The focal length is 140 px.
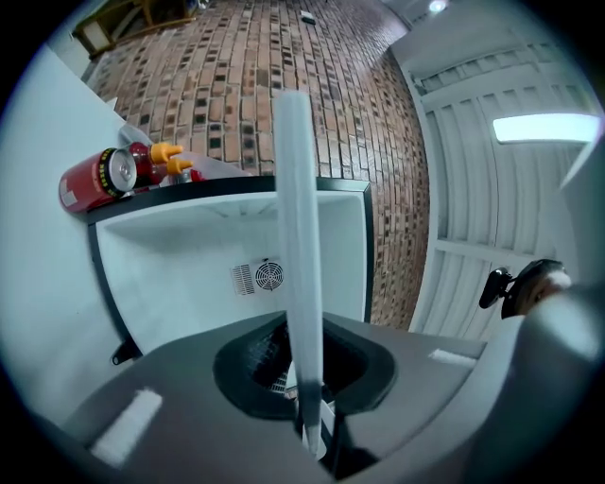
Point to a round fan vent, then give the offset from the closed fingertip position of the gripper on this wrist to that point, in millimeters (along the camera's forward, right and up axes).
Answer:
(267,277), offset (280, -106, -51)

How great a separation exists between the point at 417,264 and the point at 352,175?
1.01 meters

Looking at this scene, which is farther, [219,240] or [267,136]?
[267,136]

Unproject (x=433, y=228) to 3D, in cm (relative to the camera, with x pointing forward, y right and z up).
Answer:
(109.7, 128.5, 12.2)

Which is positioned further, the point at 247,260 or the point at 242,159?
the point at 242,159

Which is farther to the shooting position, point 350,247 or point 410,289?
point 410,289

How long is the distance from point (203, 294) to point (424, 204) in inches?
60.05

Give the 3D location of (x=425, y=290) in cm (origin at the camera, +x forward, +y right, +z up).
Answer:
(125.7, 139.7, -56.3)

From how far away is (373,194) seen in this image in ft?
2.33

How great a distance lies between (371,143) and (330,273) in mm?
770

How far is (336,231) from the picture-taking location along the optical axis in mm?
295

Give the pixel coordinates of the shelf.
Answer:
[301, 247]

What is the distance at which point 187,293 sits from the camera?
12.36 inches

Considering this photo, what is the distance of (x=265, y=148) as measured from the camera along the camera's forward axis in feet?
1.57

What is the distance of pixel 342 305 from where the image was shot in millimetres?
313

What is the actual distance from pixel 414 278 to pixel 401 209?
0.69m

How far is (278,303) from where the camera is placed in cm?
41.7

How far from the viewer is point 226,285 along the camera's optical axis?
1.170 feet

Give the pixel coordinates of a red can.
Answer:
(99, 179)

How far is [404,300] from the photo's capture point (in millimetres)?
1052
